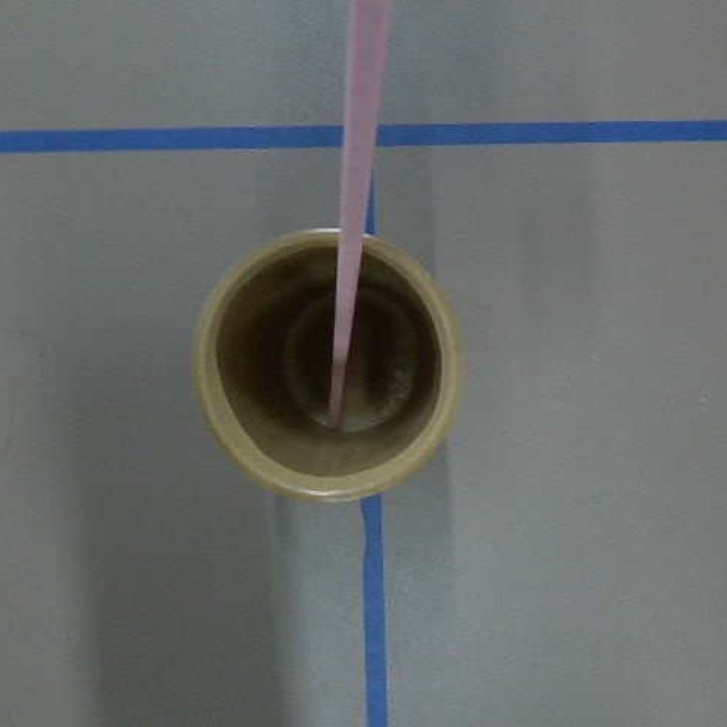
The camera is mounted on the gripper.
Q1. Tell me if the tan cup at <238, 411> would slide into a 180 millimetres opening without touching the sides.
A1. yes

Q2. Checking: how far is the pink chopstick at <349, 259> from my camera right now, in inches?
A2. 8.1 inches

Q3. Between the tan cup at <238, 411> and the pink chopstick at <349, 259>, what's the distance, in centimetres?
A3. 6.3 centimetres

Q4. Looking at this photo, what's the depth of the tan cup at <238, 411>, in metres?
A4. 0.225 metres

